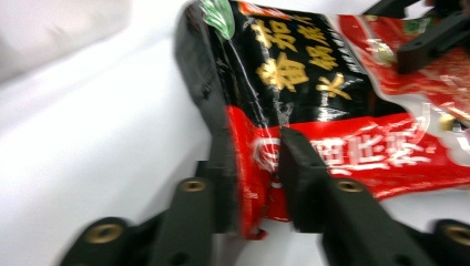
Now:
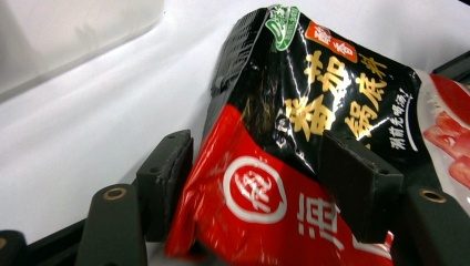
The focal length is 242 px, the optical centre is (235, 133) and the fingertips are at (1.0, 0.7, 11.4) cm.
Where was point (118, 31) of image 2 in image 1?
[88, 31]
